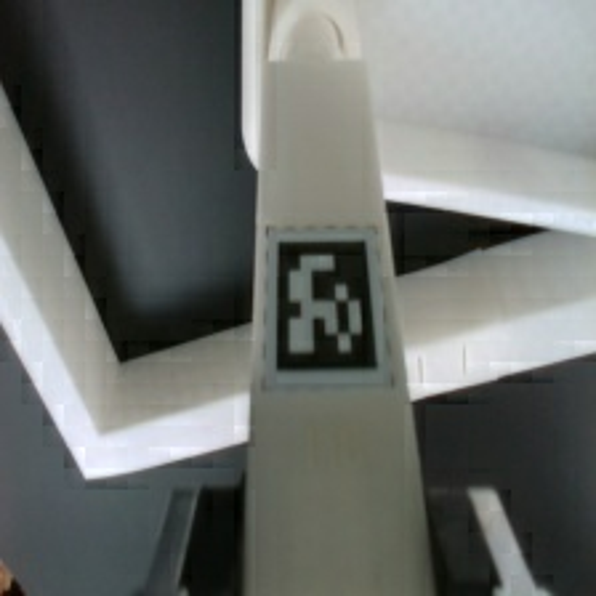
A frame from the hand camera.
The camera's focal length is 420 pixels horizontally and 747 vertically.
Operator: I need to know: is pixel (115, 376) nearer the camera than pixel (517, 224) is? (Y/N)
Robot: N
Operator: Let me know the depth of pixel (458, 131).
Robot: Approx. 7.3 in
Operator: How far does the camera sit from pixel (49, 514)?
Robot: Approx. 12.2 in
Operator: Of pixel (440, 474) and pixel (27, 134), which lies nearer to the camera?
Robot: Pixel (27, 134)
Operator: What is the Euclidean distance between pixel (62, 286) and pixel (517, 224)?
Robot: Approx. 8.9 in
